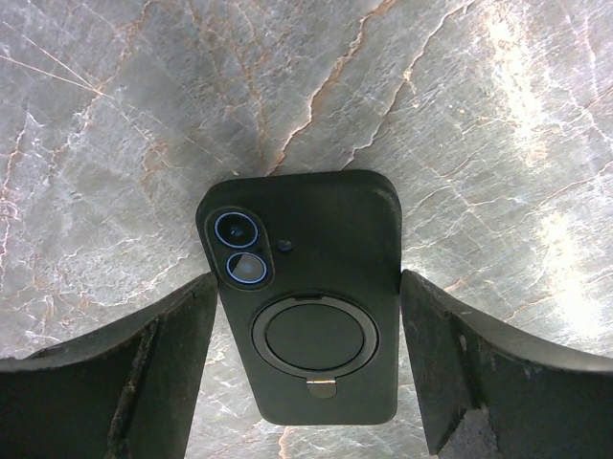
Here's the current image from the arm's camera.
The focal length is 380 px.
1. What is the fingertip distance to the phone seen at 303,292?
7 millimeters
